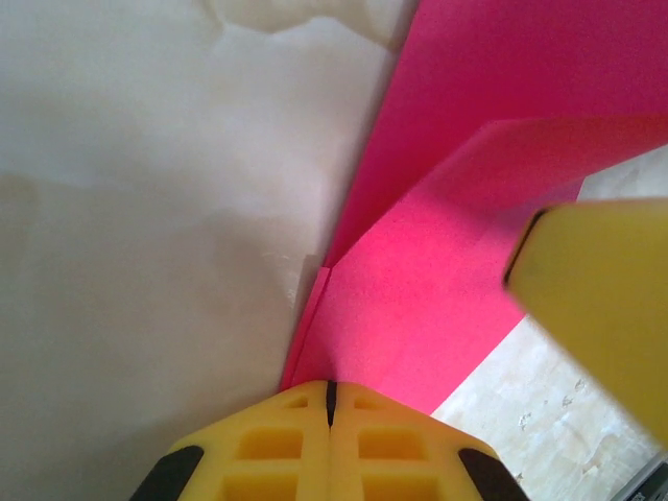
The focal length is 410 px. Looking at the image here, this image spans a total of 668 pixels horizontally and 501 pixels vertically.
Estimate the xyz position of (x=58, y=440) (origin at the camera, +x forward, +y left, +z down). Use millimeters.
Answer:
(64, 42, 29)

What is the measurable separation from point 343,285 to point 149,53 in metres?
0.05

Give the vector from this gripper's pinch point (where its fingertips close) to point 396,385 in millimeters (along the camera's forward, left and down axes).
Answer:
(14, -17, 0)

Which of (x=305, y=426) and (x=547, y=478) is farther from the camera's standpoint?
(x=547, y=478)

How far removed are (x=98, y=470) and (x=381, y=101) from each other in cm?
8.3

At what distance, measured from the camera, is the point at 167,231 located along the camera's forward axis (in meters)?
0.06

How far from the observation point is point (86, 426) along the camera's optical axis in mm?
66

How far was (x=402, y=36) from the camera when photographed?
0.08 metres

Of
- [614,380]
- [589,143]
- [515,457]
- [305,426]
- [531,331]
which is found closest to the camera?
[614,380]

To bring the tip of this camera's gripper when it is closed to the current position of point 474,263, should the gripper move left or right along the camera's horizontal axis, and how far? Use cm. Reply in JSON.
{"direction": "right", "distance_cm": 3.8}

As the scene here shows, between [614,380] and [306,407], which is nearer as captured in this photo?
[614,380]

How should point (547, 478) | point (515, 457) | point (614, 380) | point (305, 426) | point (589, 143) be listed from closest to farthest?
point (614, 380) < point (305, 426) < point (589, 143) < point (515, 457) < point (547, 478)

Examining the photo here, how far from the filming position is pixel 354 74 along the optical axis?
7.4 cm

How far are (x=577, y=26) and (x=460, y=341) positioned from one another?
0.09 m

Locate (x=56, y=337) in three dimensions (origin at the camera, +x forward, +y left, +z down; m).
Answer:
(0.059, 0.039, 0.012)

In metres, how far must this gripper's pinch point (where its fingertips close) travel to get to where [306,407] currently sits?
0.02

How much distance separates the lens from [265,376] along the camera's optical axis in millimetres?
84

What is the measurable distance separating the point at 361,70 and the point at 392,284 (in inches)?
1.79

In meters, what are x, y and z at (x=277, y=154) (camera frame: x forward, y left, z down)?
(0.071, 0.009, -0.017)

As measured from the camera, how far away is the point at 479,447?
6.5cm

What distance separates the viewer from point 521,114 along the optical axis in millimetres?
99

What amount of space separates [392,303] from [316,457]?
0.141 feet

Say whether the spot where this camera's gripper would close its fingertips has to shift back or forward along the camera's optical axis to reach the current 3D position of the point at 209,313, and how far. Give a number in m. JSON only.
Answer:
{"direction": "back", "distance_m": 0.021}

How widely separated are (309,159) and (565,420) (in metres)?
0.20

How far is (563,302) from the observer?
0.05 metres

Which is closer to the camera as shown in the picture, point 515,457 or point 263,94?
point 263,94

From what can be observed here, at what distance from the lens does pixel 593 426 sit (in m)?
0.23
